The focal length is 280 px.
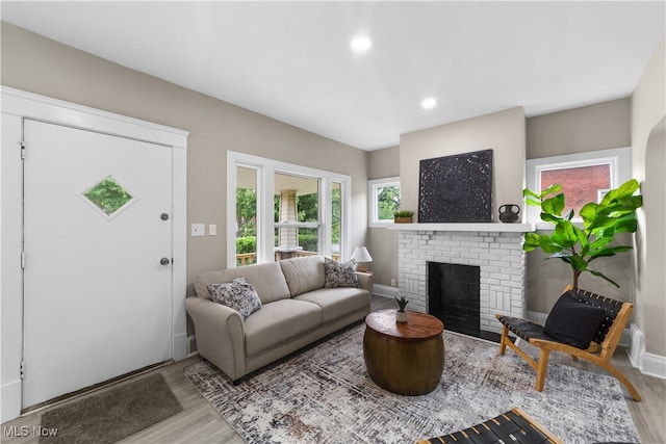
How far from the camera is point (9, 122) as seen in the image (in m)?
1.96

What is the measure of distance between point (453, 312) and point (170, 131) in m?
4.10

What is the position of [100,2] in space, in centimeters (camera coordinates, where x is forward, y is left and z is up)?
(177, 145, 137)

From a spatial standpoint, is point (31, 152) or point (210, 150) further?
point (210, 150)

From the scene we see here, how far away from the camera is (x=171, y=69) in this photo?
2.54m

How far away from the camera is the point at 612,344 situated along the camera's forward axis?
2166mm

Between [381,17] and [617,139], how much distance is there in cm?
318

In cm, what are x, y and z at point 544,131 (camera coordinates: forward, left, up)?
(361, -268, 115)

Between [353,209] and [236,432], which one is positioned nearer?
[236,432]

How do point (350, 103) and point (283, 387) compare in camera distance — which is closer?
point (283, 387)

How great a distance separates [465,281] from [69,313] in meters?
4.20

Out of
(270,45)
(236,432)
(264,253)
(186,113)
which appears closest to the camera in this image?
(236,432)

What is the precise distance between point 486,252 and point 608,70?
208cm

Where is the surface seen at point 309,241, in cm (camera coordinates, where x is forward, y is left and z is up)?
(445, 37, -31)

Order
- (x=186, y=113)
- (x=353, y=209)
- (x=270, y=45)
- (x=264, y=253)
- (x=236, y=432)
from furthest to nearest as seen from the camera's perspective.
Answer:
(x=353, y=209) → (x=264, y=253) → (x=186, y=113) → (x=270, y=45) → (x=236, y=432)

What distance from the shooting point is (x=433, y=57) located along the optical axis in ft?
7.68

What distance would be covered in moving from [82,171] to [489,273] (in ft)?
14.0

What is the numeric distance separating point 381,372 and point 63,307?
2507 millimetres

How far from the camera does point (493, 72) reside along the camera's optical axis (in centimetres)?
257

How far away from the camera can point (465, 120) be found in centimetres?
377

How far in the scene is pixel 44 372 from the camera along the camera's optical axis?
211cm

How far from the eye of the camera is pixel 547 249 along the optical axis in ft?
10.1

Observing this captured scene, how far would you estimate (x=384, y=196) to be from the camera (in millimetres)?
5293
